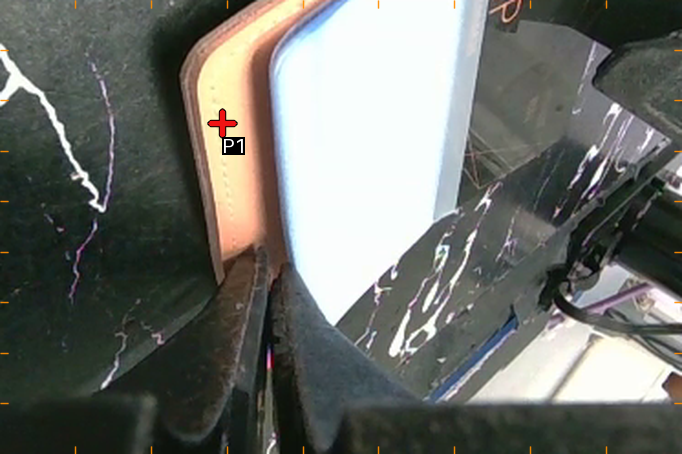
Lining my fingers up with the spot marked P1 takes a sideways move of 0.6 cm to the left.
